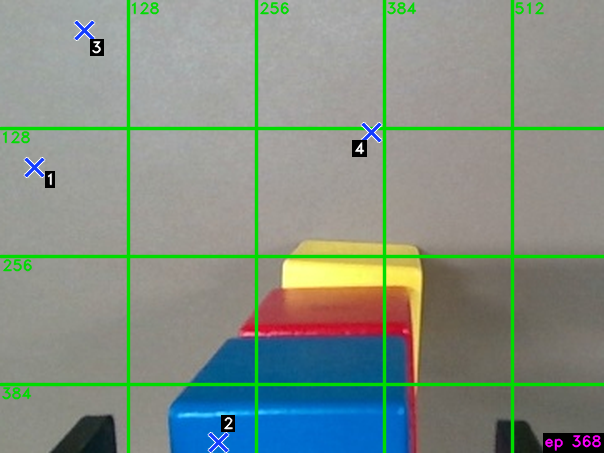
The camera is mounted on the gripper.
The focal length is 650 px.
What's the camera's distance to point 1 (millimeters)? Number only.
294
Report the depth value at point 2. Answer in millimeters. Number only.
134
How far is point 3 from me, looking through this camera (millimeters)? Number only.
282
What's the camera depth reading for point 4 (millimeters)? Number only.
268
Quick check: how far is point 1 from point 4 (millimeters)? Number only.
151
